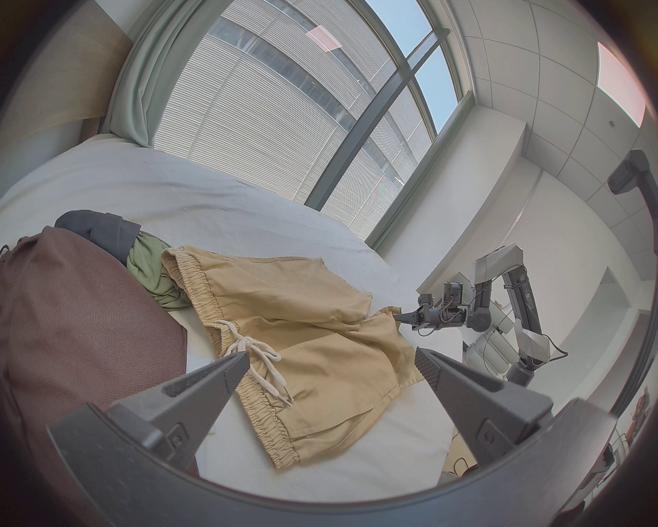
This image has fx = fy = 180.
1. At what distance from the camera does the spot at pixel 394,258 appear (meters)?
I'd estimate 2.16 m.
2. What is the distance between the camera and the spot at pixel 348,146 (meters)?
It's roughly 1.31 m from the lens.
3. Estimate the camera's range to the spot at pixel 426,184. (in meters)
Roughly 1.88 m from the viewpoint.
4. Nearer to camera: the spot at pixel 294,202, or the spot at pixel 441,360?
The spot at pixel 441,360.
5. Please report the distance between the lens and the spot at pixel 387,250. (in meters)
I'd say 2.22 m.
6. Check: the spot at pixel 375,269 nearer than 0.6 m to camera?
no
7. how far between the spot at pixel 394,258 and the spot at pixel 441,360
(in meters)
About 2.23 m.
